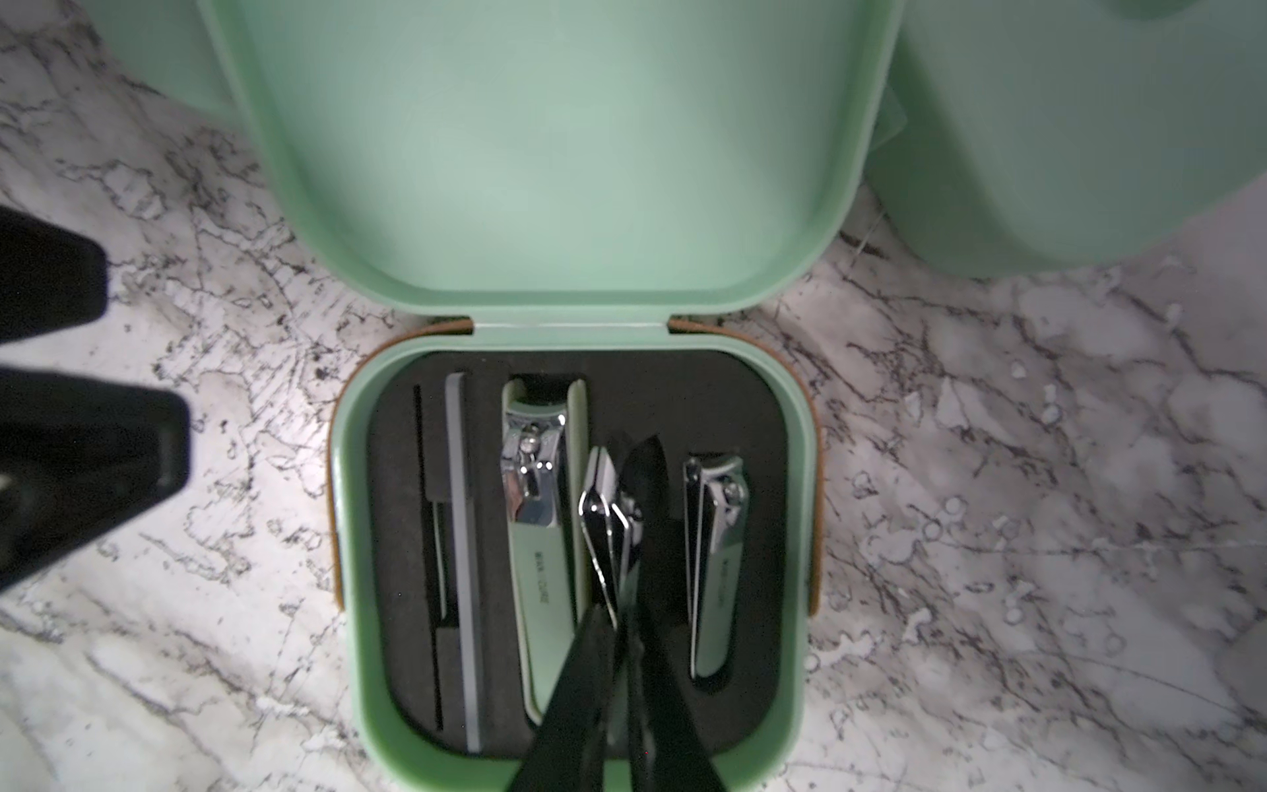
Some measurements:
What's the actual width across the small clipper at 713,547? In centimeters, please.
approx. 1.2 centimeters

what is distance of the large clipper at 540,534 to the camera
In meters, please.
approx. 0.102 meters

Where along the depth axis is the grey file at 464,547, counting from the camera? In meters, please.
approx. 0.107 meters

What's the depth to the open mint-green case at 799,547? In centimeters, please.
approx. 10.2 centimeters

